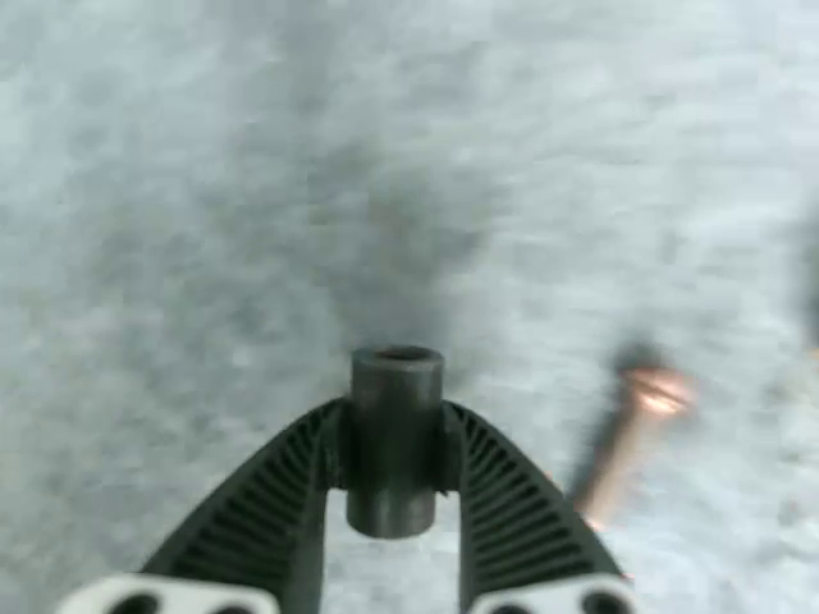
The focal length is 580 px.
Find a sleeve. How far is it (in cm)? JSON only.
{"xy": [398, 390], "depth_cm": 11.4}
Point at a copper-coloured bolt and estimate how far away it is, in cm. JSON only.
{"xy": [634, 441], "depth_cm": 16.2}
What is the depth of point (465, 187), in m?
0.169
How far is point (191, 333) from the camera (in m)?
0.157
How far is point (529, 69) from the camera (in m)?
0.175
